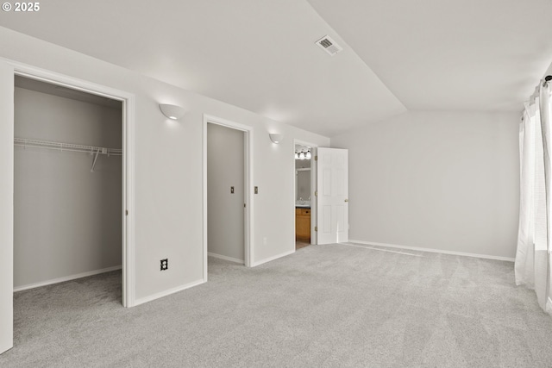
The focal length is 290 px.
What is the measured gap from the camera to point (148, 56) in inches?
108

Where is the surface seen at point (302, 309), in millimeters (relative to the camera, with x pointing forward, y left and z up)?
(2820, -253, -1212)

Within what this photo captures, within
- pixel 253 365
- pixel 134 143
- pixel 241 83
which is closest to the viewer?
pixel 253 365

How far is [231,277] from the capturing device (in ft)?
12.5

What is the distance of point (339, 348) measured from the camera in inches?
84.7

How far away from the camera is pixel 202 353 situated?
2.09 metres

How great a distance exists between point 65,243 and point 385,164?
5515 millimetres

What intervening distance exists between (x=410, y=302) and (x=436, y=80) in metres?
2.79

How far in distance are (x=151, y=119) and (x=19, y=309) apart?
2.23 meters

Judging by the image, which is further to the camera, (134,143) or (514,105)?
(514,105)

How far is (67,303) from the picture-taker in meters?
2.97

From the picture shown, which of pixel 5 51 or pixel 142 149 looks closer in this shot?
pixel 5 51

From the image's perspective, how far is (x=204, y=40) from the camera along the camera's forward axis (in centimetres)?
268

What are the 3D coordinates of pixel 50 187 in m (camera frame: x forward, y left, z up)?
(3.70, 2.85, -0.04)

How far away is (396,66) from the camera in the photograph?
11.6ft

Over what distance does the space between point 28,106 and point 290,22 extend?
327 centimetres

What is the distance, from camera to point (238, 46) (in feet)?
9.42

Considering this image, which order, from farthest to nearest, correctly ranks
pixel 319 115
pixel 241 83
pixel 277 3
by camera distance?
pixel 319 115 → pixel 241 83 → pixel 277 3

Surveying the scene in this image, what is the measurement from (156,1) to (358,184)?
504 cm

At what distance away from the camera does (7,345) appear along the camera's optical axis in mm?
2104

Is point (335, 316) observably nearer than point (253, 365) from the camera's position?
No

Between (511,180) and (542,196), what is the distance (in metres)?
2.16

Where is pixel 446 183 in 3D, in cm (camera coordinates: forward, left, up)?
(534, -310, 2)
